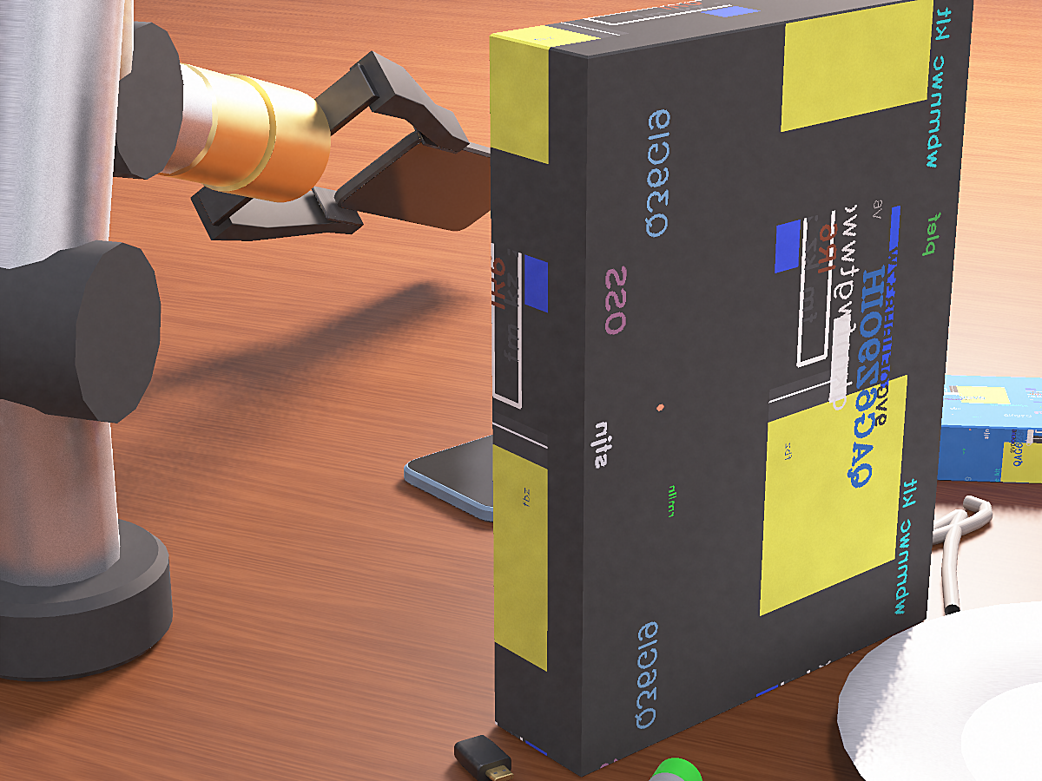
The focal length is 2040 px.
1. the depth at the plug seen at column 484, row 759? Give it in mm. No need to be exact.
approximately 751 mm
2. Need depth of the phone seen at column 423, row 185 from the camera. Give it in mm. No need to be exact.
approximately 1226 mm
3. What's the range from the camera to the spot at column 269, row 147? Give it in mm. No need to be exact.
approximately 1043 mm
4. Which has the larger distance to the camera, the spot at column 971, row 87 or the box seen at column 714, row 351?
the spot at column 971, row 87
5. Need the closer of the spot at column 233, row 172 and the spot at column 97, row 91 to the camera.
the spot at column 97, row 91
6. At what distance from the camera does the spot at column 521, row 130 appear? Give it in mm. No need to be exact.
approximately 691 mm
